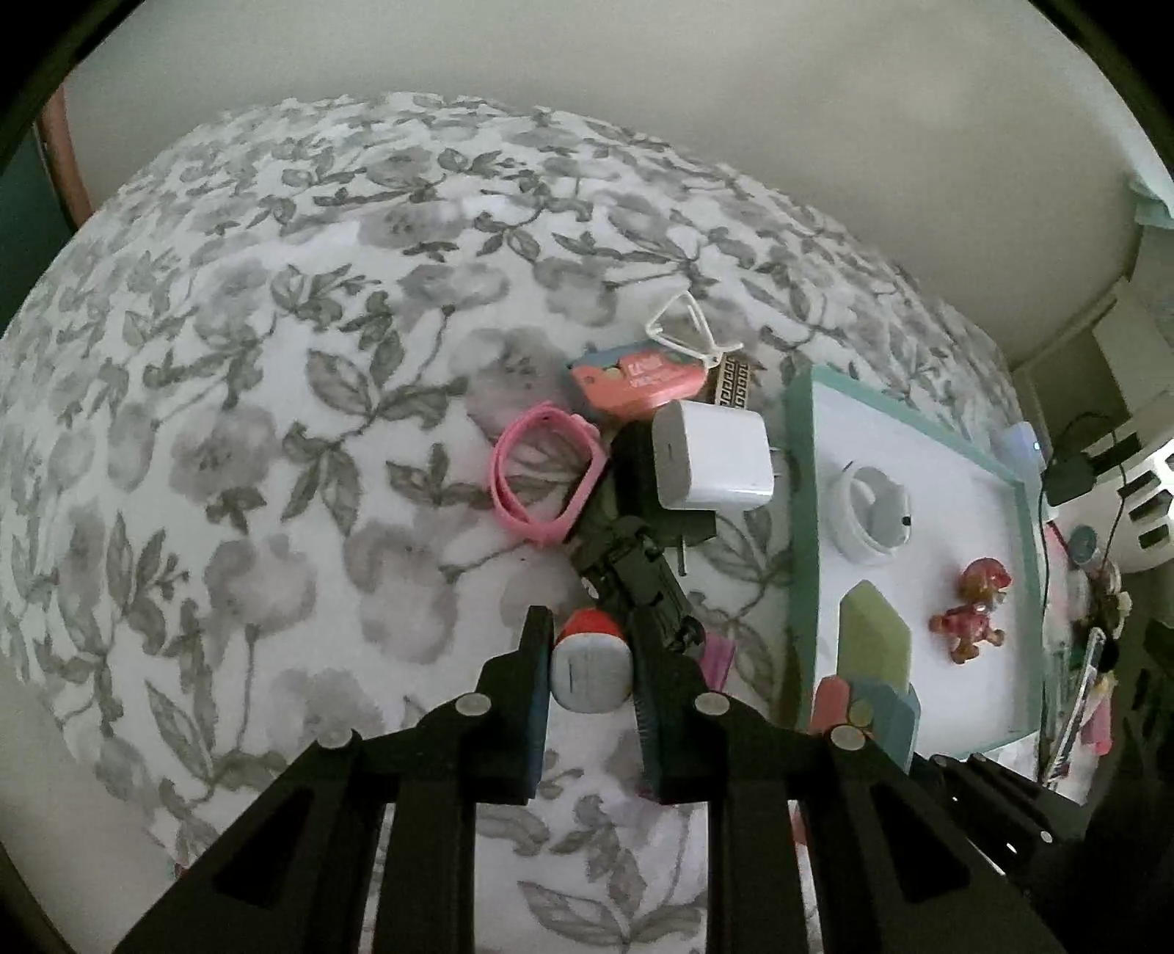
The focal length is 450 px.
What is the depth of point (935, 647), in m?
0.22
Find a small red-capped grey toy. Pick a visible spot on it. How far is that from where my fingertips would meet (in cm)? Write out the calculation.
Where the fingertips would meet: pixel (584, 622), depth ≈ 13.1 cm
Small red-capped grey toy: pixel (591, 668), depth ≈ 10.3 cm
Forward = object depth - fingertip depth = 10.3 - 13.1 = -2.8 cm
Right of the fingertips ≈ 0.2 cm
Down from the fingertips ≈ 0.4 cm
Total distance = √(forward² + right² + down²) = √((-2.8)² + 0.2² + 0.4²) = 2.8 cm
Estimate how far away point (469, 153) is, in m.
0.30
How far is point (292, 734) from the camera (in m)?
0.14
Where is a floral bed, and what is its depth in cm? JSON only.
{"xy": [257, 440], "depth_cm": 18.3}
